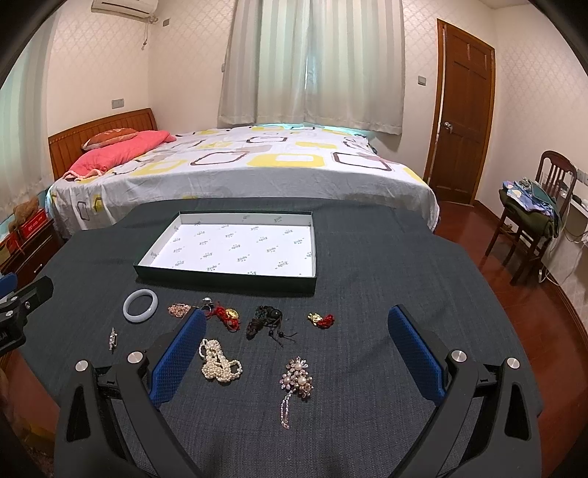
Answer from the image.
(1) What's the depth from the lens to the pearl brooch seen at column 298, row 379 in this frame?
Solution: 214 mm
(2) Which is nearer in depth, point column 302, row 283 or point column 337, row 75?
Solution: point column 302, row 283
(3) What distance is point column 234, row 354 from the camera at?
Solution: 253 mm
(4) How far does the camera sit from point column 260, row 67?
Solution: 1453 mm
